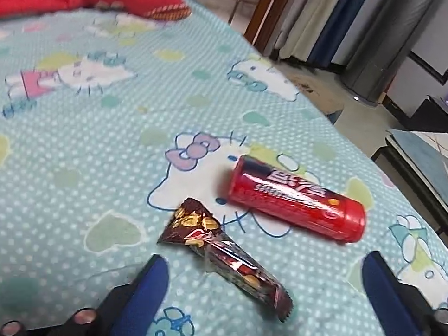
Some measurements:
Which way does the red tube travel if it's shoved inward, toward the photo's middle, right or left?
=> left
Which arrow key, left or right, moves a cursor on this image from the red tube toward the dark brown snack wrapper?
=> left
